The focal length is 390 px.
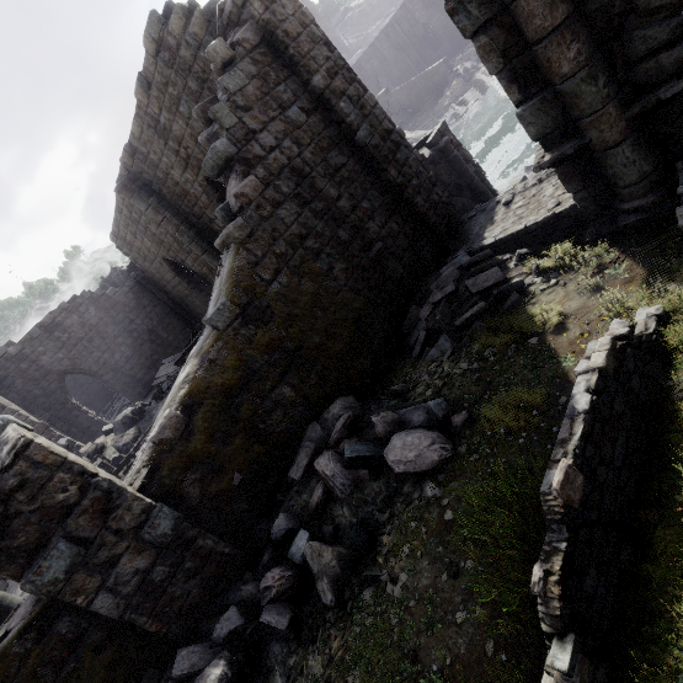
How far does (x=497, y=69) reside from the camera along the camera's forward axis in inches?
232

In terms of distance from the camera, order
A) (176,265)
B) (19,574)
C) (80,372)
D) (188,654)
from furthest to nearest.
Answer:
1. (80,372)
2. (176,265)
3. (188,654)
4. (19,574)

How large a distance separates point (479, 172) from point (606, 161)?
6363 millimetres

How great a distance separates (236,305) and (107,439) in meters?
12.6

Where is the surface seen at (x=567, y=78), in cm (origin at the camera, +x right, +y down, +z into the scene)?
(321, -373, 536)

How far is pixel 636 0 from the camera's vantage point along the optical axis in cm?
472

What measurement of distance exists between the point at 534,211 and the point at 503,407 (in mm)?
5180

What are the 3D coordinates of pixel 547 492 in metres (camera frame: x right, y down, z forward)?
(1.63, 1.20, 3.07)

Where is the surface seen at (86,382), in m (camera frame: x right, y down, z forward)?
(-19.12, 3.04, 30.75)

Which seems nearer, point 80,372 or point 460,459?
point 460,459

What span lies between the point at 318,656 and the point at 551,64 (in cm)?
828

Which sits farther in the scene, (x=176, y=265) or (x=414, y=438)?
(x=176, y=265)

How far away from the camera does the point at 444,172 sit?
11.1 meters

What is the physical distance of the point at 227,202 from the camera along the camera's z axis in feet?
26.2

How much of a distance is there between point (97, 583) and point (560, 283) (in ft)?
27.2

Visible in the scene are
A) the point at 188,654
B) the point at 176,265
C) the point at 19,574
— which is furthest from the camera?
the point at 176,265

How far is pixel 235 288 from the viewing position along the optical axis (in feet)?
24.0

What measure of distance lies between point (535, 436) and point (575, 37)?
5.31 metres

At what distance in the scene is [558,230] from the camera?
7686 millimetres

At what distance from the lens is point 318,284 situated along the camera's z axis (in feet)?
27.0

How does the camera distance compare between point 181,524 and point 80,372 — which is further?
point 80,372

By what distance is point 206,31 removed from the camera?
30.2 feet

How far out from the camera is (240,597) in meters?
5.91
